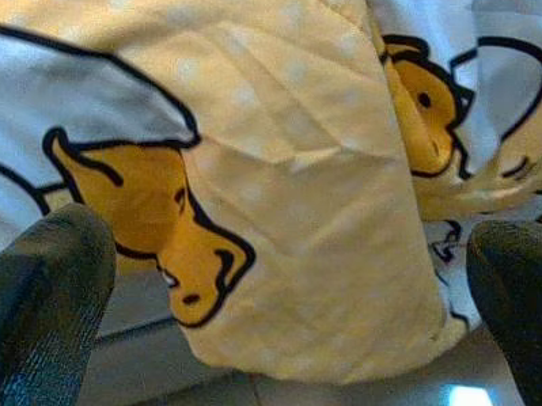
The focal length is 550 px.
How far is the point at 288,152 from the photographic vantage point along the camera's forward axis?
236mm

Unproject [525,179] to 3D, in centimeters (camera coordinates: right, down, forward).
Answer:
(16.0, -1.4, 35.1)

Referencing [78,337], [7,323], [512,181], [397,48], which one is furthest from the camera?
[512,181]

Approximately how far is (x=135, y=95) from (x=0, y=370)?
0.660 ft

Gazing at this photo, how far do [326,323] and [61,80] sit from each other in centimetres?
18.3

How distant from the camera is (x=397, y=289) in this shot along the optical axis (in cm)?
30.4

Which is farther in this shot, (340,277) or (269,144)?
(340,277)

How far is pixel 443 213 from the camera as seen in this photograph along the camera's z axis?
13.88 inches

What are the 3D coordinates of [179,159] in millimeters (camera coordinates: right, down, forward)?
(-45, -21, 270)

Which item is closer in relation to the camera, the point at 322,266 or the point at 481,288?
the point at 481,288

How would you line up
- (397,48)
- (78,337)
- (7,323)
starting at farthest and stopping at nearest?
(397,48), (78,337), (7,323)

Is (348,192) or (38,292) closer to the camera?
(38,292)

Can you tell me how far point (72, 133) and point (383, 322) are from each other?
19.7 centimetres

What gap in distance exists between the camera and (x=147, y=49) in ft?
0.768

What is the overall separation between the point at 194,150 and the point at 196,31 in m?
0.054

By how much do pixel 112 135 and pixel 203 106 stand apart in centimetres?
5.3

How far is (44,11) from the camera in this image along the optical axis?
231 millimetres

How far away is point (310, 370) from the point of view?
1.068 feet

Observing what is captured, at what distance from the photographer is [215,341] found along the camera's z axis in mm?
302

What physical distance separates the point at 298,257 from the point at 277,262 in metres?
0.010

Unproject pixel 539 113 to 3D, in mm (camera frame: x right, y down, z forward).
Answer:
(154, -51, 318)

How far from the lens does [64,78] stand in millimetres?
243

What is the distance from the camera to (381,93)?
23.8 centimetres
